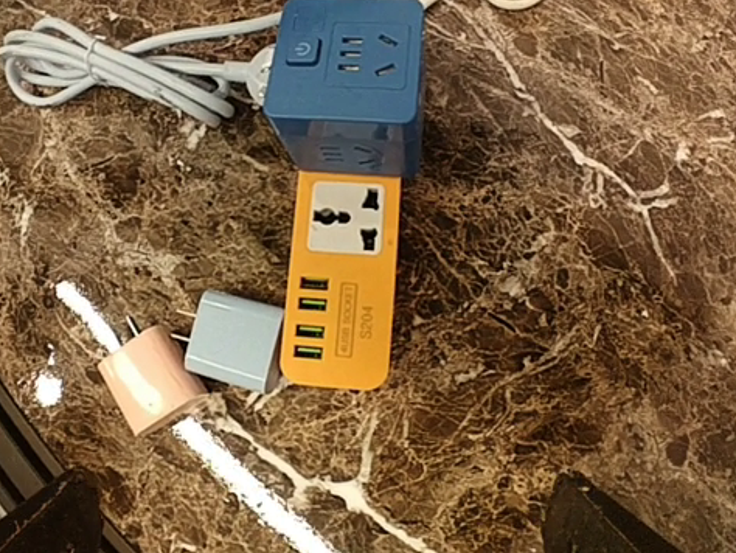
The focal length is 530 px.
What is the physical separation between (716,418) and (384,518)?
0.630 feet

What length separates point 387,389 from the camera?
26.3 cm

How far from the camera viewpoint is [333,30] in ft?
0.643

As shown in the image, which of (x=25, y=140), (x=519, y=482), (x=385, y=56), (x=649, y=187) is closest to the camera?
(x=385, y=56)

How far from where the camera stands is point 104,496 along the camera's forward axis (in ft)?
0.842

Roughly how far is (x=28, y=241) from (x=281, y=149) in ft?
0.556

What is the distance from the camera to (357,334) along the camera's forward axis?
23.6 centimetres

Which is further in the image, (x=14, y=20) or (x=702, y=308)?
(x=14, y=20)

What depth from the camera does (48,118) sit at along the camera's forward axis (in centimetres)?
29.5

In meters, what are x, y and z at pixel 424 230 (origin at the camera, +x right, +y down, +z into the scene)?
(0.029, -0.024, 0.275)

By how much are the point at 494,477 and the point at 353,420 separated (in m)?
0.078

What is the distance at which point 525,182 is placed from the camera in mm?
277

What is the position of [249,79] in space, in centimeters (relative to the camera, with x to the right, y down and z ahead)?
(-6.2, -10.4, 26.4)

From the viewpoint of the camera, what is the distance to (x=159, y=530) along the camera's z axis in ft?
0.830

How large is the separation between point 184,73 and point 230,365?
16.1 centimetres

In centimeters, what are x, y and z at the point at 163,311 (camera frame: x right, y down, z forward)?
(-11.0, 2.0, 27.3)

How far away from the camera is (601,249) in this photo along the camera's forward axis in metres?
0.269

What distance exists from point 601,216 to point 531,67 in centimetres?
9.6

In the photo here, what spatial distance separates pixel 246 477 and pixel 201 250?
0.123 meters

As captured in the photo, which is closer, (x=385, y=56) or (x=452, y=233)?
(x=385, y=56)

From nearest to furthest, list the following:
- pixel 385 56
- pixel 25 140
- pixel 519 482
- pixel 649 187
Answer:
pixel 385 56
pixel 519 482
pixel 649 187
pixel 25 140

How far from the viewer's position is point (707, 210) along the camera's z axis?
10.64 inches

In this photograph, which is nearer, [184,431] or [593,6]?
[184,431]
